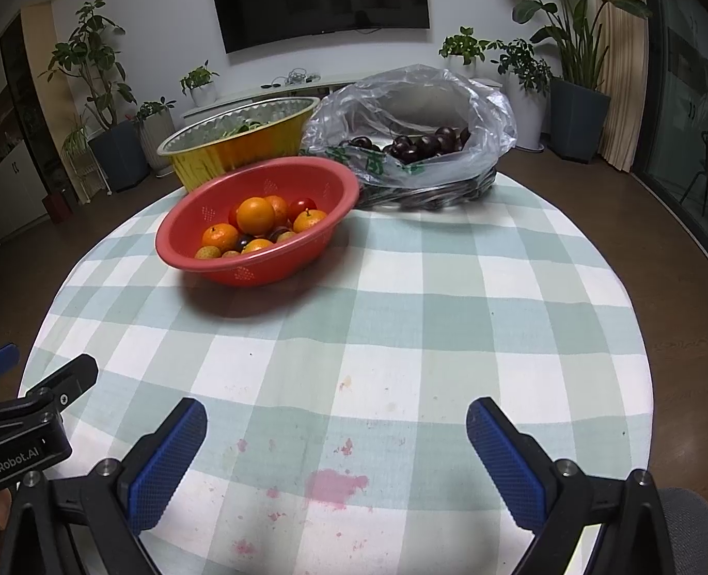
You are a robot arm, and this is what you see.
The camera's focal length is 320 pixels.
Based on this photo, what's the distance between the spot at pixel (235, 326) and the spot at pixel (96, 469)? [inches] Somewhere around 8 in.
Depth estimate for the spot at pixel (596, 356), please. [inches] The camera is 7 in from the spot at pixel (596, 356).
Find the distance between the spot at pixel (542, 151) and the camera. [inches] I'd say 69 in.
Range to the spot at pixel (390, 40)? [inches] Depth: 63 in.
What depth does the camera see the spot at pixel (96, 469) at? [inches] About 2 in.
